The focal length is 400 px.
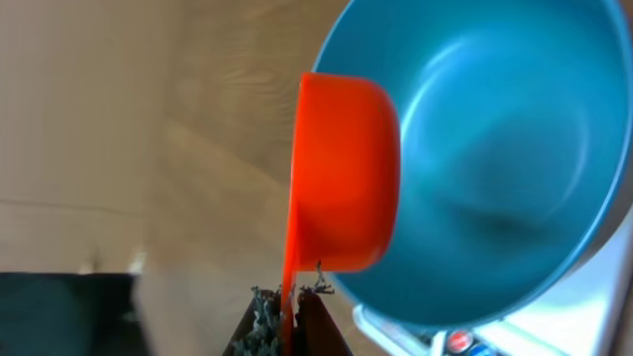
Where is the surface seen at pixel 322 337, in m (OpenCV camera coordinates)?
(0.001, 0.027, 0.070)

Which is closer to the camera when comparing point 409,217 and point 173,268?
point 409,217

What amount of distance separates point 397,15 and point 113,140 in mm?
810

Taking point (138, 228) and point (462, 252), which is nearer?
point (462, 252)

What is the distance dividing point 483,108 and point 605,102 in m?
0.059

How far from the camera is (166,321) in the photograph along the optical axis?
2.400ft

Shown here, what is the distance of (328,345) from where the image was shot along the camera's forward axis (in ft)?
0.221

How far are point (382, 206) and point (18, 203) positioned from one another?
93.6 centimetres

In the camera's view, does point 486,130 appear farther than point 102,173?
No

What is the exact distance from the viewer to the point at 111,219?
91.9cm

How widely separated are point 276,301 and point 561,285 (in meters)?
0.165

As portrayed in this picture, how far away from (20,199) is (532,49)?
0.938 metres

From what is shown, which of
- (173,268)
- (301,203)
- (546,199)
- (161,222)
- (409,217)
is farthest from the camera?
(161,222)

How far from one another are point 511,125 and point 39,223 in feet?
3.091

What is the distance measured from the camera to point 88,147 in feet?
2.746

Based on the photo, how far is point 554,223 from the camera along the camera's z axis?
187mm

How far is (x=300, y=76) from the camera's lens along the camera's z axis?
0.449m

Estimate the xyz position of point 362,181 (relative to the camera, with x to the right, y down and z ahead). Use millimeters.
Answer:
(11, 1, 101)

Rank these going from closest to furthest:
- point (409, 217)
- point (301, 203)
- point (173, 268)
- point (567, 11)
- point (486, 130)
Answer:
1. point (301, 203)
2. point (567, 11)
3. point (486, 130)
4. point (409, 217)
5. point (173, 268)

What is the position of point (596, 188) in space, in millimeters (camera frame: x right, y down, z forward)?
(116, 4, 172)

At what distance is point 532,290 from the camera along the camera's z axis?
0.129m

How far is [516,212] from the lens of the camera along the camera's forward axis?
0.202 metres

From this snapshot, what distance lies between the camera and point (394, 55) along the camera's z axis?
235 millimetres
